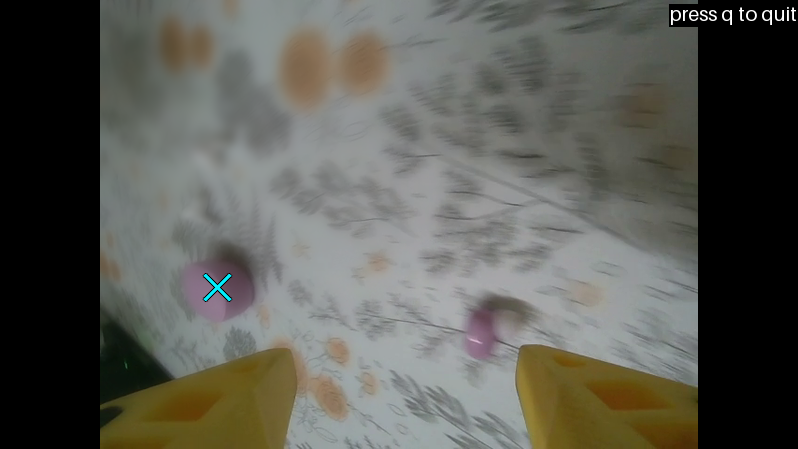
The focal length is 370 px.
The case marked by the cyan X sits 198 mm from the gripper's fingertips.
